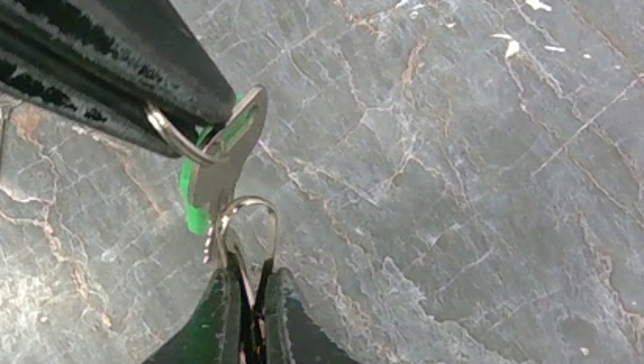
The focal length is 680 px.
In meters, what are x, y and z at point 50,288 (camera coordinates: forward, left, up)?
(0.240, 0.100, -0.039)

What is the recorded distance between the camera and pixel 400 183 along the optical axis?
0.863 ft

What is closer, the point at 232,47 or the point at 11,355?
the point at 11,355

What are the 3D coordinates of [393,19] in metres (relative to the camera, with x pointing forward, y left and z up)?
(0.286, -0.029, 0.067)

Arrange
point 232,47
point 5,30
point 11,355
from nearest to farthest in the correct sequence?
point 5,30
point 11,355
point 232,47

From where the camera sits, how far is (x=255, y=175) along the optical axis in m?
0.260

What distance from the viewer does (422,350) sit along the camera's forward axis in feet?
0.797

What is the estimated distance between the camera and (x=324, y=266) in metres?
0.250

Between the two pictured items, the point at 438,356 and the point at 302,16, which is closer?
the point at 438,356

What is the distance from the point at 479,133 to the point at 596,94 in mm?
51

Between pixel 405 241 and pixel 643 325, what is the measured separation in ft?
0.294

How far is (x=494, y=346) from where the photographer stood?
0.805ft

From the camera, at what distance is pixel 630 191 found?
268 mm

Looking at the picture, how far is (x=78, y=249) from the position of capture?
24.5 centimetres

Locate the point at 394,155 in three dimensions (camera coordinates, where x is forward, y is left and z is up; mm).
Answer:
(266, -28, 10)

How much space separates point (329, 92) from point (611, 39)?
0.391 ft

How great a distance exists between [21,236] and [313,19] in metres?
0.146

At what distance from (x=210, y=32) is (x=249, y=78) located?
0.090ft

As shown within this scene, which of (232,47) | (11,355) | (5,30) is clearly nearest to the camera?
(5,30)

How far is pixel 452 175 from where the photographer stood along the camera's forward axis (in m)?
0.265

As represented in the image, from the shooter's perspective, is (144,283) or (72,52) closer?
(72,52)

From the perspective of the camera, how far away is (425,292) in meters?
0.250
